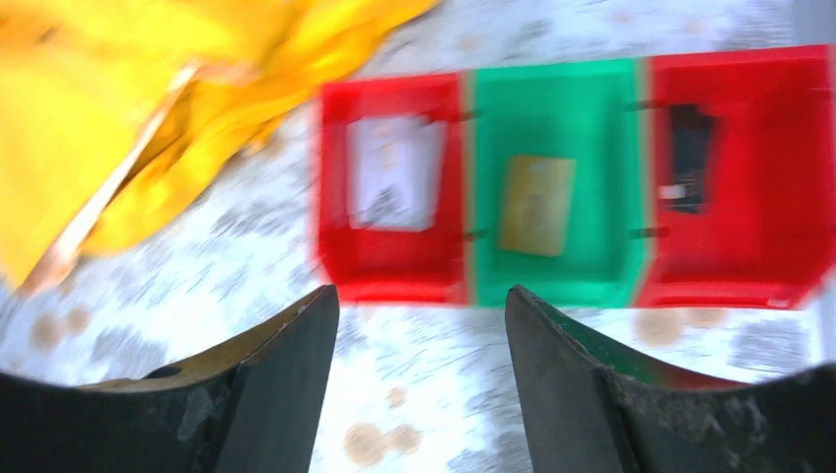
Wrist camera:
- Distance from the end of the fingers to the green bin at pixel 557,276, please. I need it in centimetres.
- 22.6 cm
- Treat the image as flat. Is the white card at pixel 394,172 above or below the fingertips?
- above
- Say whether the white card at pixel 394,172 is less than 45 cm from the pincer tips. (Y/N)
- Y
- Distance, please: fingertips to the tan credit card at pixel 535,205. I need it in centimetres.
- 25.0 cm
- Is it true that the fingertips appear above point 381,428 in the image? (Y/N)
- Y
